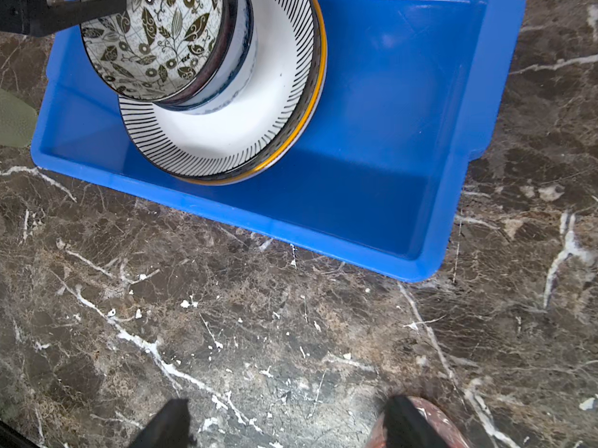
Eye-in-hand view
Question: Relative to the gripper, is the striped-rim plate near (251, 117) positioned on the left or the right in this image?
Answer: left

Question: Which way must the blue-white bowl near (241, 67) move, left or right in the image, to line up with the gripper?
Answer: right

Question: In this image, which way should the gripper move vertically to get farther from the blue-white bowl near (241, 67)? Answer up or down.
Answer: down

